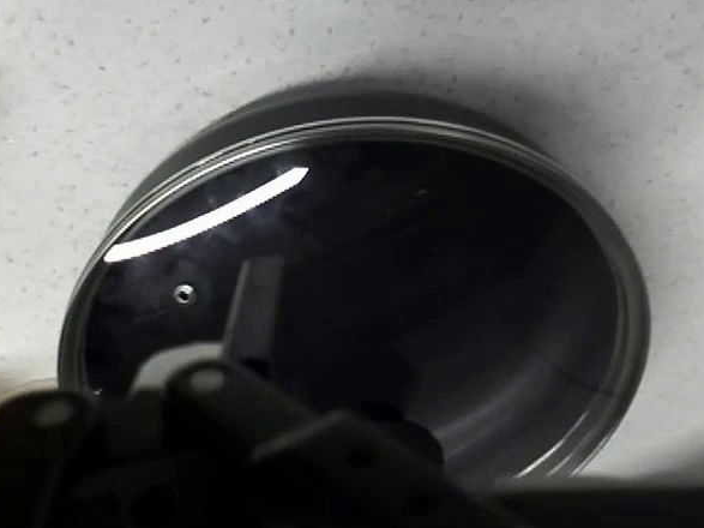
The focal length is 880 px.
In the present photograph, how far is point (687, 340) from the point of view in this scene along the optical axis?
1.712ft

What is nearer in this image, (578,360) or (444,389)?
(578,360)

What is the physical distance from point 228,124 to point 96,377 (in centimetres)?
13.5

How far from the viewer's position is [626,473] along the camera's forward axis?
59.2 centimetres

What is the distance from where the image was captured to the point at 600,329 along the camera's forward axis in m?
0.461

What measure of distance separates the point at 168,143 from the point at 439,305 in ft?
0.558

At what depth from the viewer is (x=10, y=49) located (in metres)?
0.371

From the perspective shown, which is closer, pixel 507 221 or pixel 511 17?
pixel 511 17

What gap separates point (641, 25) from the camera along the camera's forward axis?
39.2 centimetres

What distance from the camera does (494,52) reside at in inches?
15.51

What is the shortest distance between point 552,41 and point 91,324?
24.4cm

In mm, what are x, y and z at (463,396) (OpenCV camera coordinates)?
(65, 76, 514)

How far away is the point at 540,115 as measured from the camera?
0.417m

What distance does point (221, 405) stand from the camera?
0.109 meters

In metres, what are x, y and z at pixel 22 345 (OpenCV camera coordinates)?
(-0.176, 0.043, 0.474)

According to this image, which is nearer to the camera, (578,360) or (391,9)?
(391,9)

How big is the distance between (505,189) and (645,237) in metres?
0.100
